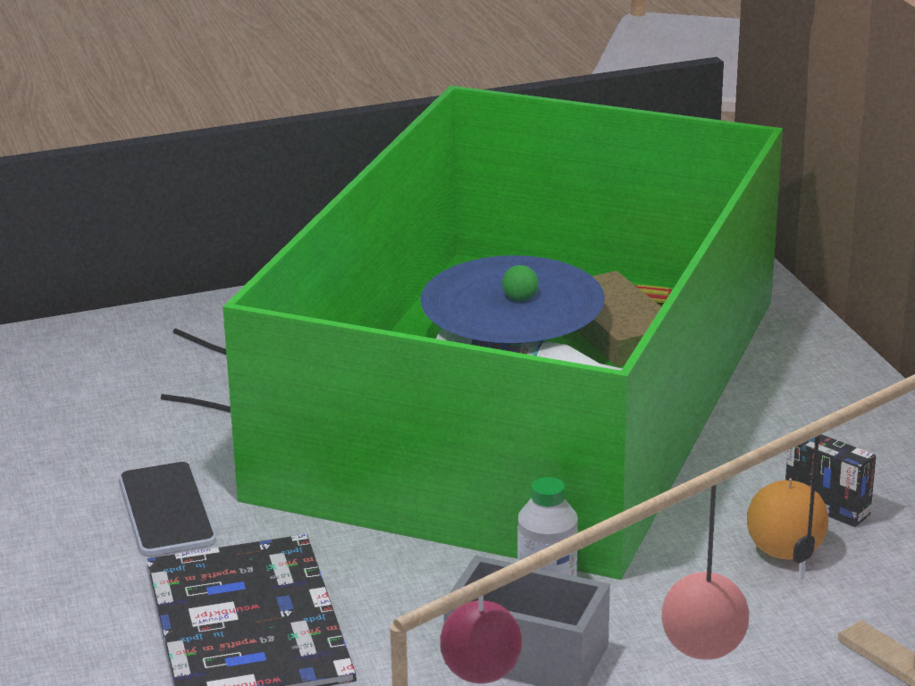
What's the camera depth reading for the ball @ (705, 615)? No need to be exact.

The distance from the camera to the ball @ (705, 615) is 1.6 m.

Quick check: the ball @ (705, 615) wider than 0.03 m? (Y/N)

Y

